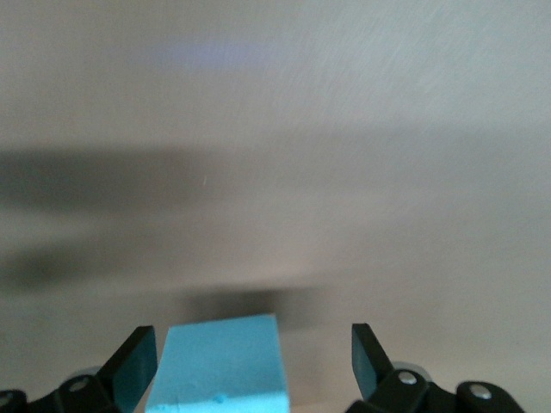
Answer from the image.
- am i right that the spot at pixel x=304, y=35 is further from camera than the spot at pixel x=120, y=380
(yes/no)
= yes
